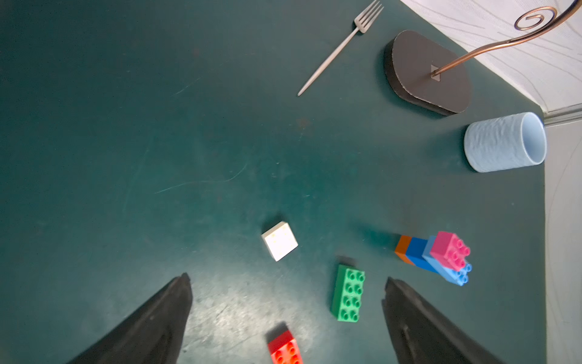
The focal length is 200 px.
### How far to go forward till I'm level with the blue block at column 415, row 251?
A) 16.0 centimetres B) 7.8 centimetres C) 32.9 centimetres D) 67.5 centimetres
A) 16.0 centimetres

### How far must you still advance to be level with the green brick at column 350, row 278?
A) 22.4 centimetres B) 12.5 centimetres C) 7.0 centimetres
B) 12.5 centimetres

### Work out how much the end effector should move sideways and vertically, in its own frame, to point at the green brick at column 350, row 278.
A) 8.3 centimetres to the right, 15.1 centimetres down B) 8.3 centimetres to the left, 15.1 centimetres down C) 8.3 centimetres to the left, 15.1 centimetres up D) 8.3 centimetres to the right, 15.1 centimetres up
A) 8.3 centimetres to the right, 15.1 centimetres down

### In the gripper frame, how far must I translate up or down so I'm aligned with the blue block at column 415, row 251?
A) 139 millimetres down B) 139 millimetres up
A) 139 millimetres down

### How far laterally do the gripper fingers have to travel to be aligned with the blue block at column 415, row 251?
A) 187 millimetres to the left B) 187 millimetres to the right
B) 187 millimetres to the right

